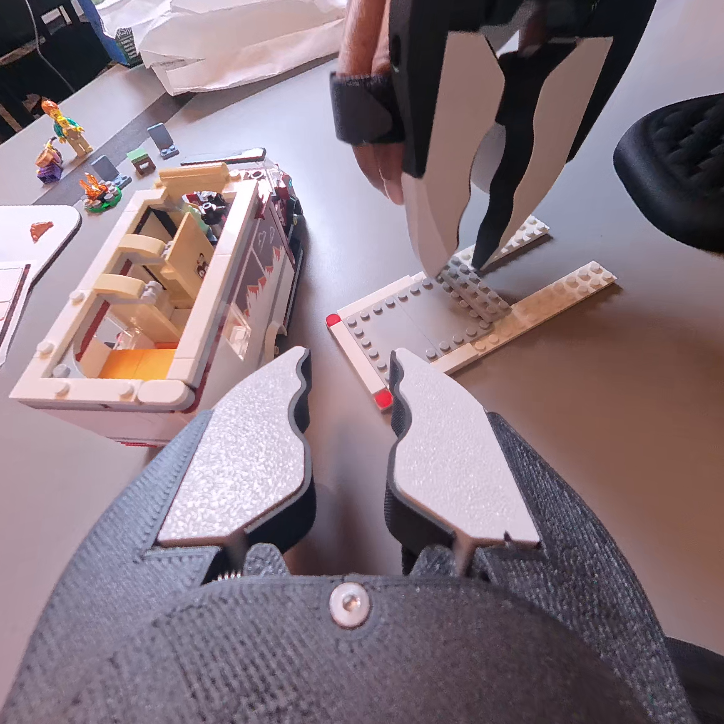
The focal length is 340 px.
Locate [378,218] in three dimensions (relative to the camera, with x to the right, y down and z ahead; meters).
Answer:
(0.011, -0.099, 0.237)

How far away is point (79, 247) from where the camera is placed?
0.26 meters

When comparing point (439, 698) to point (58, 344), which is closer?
point (439, 698)

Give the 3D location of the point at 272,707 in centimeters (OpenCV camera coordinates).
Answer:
(-1.1, 4.2, 3.9)

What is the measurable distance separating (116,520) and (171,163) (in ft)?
1.15

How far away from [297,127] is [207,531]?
354mm

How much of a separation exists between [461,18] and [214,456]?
0.14 meters

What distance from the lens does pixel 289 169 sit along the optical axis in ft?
0.93

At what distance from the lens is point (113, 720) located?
37mm

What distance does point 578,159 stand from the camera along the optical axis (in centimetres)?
24.2

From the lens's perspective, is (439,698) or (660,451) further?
(660,451)

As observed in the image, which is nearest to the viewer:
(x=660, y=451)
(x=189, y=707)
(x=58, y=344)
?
(x=189, y=707)

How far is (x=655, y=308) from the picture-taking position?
17.6 cm

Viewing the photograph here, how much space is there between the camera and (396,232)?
8.97 inches

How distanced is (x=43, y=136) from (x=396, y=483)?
549mm

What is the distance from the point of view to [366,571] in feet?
0.43

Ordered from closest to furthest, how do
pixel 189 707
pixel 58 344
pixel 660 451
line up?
pixel 189 707 < pixel 58 344 < pixel 660 451

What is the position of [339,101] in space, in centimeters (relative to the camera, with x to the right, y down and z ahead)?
(-0.9, -10.1, 13.5)

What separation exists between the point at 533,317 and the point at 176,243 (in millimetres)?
175

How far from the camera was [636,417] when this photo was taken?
14.9cm

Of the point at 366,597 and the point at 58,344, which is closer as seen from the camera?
the point at 366,597

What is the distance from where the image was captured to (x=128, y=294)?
0.440ft

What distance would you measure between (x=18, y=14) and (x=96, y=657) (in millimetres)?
2122
